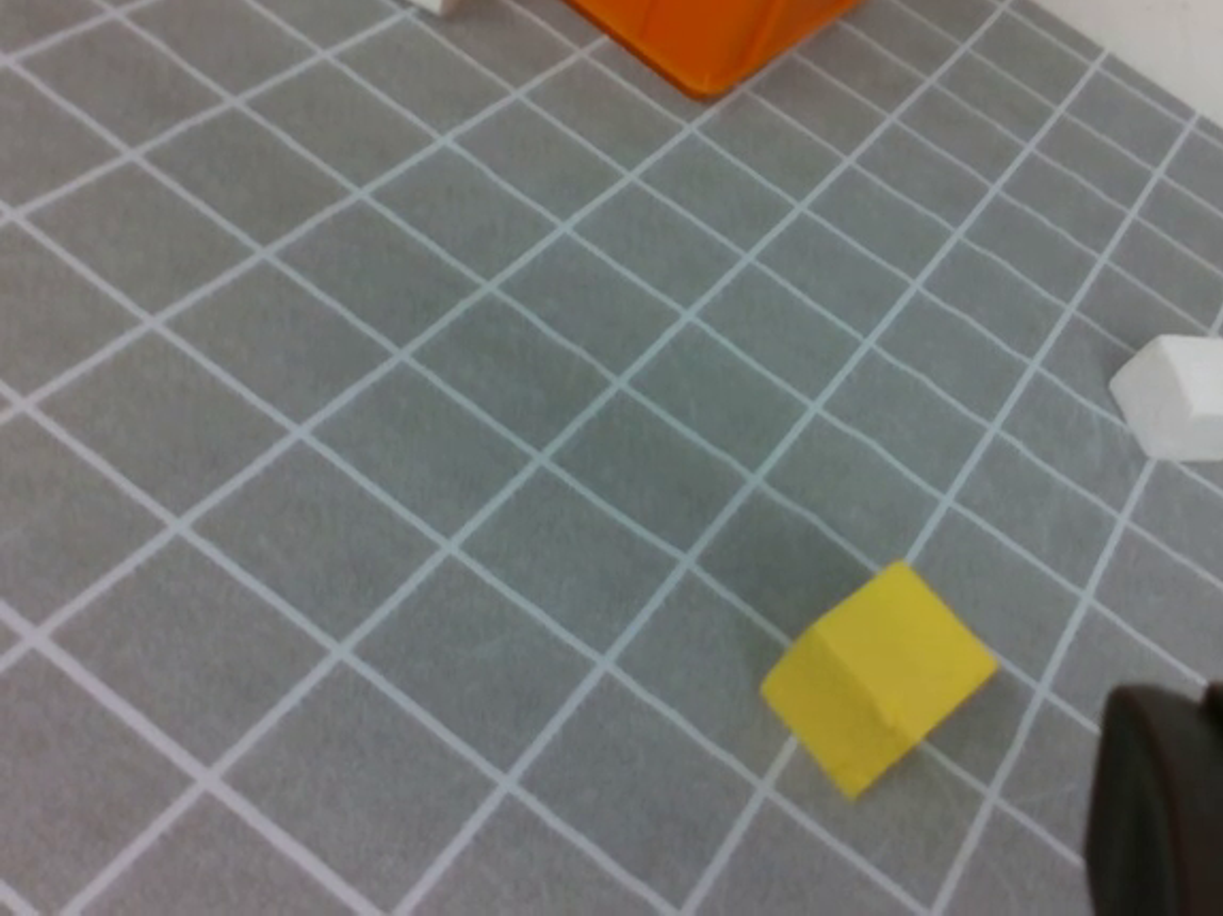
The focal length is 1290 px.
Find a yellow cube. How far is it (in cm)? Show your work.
Location: (878, 672)
Endpoints: (800, 740), (948, 609)
Size in pixels = sqrt((948 - 800)^2 + (740 - 609)^2) = 198 px
Real size ≈ 4.8 cm
Distance = focal length * real size / size in pixels = 1290 * 4.8 / 198 = 31.3 cm
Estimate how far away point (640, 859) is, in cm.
28.3
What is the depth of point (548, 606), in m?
0.315
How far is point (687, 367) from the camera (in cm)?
37.9
